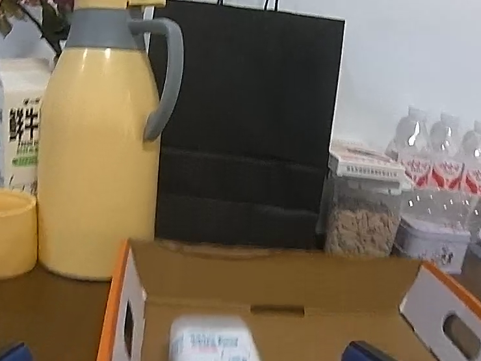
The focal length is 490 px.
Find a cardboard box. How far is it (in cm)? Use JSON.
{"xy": [470, 338], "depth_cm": 38.7}
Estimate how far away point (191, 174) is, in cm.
64.7
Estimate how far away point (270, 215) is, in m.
0.654
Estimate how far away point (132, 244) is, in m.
0.470
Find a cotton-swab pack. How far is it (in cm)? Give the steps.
Pixel: (217, 354)
Edge pixels: (168, 354), (259, 354)
Span in the image = 259 - 168 = 91 px
Physical span ≈ 6.7 cm
Depth = focal length * physical span / span in the image = 490 * 6.7 / 91 = 36.1 cm
